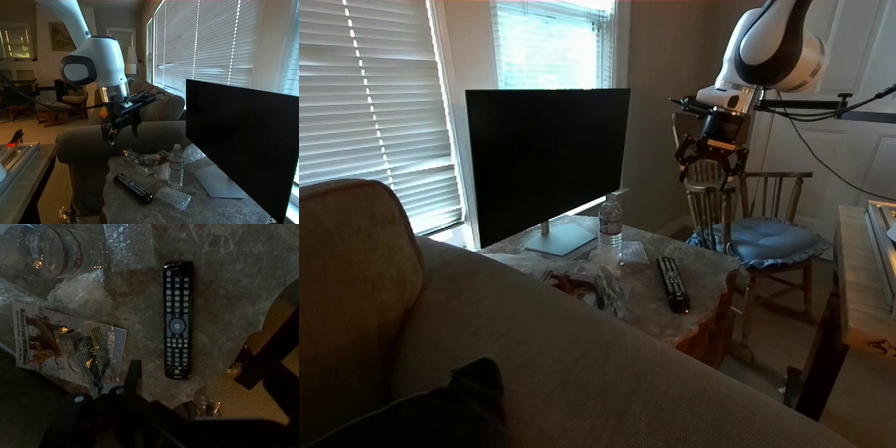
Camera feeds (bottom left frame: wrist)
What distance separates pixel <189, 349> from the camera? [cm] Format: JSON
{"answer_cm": 39.0}

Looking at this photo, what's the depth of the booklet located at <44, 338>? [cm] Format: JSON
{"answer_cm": 47.2}

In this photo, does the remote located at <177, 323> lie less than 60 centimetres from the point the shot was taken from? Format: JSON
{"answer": true}

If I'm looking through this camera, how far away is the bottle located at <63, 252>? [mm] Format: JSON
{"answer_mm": 278}

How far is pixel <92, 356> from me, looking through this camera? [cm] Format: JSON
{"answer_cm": 44.5}

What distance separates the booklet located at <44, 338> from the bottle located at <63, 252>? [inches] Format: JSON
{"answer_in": 9.7}

